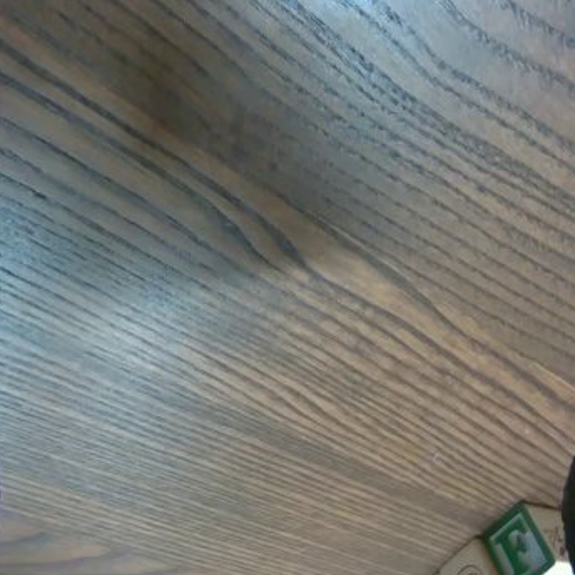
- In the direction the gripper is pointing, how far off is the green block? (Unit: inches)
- Roughly 3.7 inches.
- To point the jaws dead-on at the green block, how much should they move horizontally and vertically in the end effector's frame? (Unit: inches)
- 4.3 inches right and 5.5 inches down in the gripper's frame.
